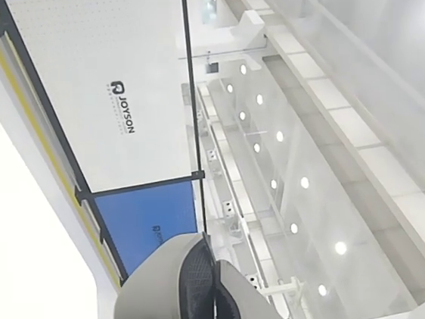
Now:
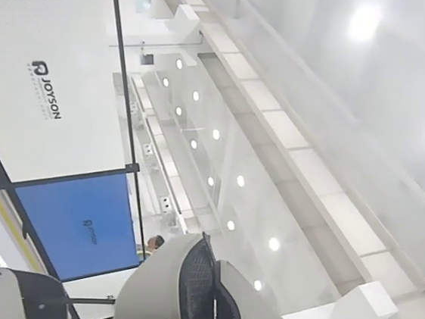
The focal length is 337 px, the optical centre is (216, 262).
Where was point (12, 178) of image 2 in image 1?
[92, 189]
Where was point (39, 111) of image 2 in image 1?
[116, 127]
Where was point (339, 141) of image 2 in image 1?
[417, 136]
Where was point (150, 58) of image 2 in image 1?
[215, 66]
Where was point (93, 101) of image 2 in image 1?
[163, 113]
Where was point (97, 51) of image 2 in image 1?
[168, 67]
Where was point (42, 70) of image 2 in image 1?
[119, 89]
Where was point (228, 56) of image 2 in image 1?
[294, 57]
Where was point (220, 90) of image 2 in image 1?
[285, 91]
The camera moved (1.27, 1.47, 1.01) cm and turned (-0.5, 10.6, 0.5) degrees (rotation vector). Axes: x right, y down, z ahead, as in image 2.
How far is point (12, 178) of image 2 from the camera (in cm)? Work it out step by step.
In image 1: (92, 189)
Lens distortion: small
With the camera's turn undone = (92, 189) rotated by (0.5, -10.6, -0.5) degrees = (14, 180)
Shift in x = 14 − 12 = 2 px, too small to triangulate
Depth by eye ≈ 255.5 cm
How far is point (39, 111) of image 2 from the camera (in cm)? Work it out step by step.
In image 1: (116, 127)
Lens distortion: small
With the camera's turn undone = (116, 127) rotated by (0.5, -10.6, -0.5) degrees = (41, 114)
Shift in y = 114 − 111 = 3 px, too small to triangulate
Depth by eye ≈ 225.5 cm
